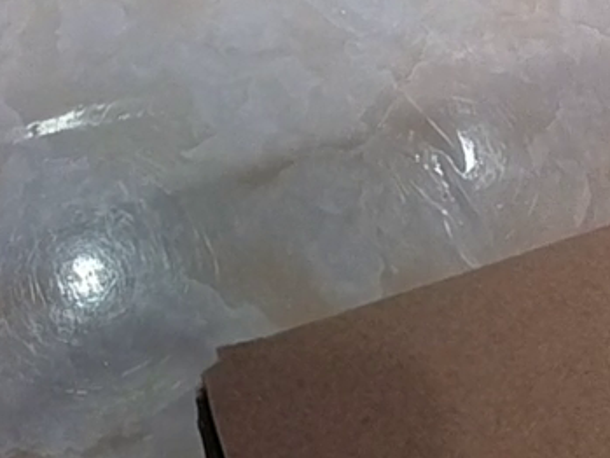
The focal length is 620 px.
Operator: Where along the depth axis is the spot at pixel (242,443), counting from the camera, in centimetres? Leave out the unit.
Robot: 8
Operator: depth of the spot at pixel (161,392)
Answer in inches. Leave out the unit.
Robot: 7
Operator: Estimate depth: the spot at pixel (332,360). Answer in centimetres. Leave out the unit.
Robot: 9
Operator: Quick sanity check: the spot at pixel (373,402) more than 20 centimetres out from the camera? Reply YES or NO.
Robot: NO
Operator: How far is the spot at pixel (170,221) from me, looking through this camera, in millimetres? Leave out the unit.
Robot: 191
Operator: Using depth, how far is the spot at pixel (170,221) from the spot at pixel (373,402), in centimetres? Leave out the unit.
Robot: 12
